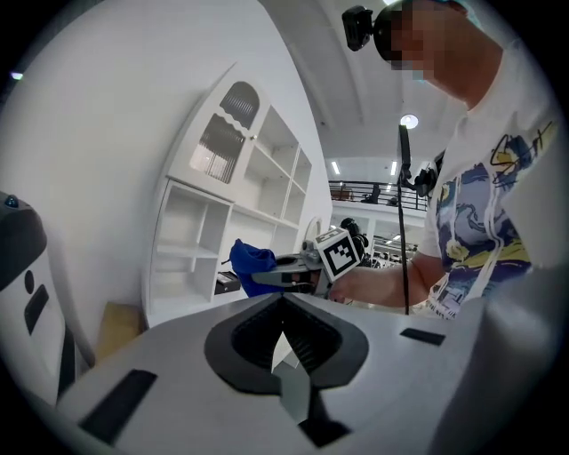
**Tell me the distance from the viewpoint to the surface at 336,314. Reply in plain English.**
Roughly 69 mm from the viewpoint.

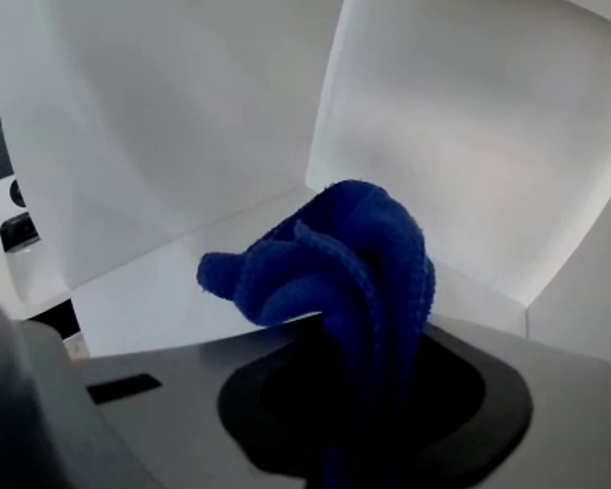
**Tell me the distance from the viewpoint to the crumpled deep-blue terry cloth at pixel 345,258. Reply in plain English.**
Roughly 83 mm from the viewpoint.

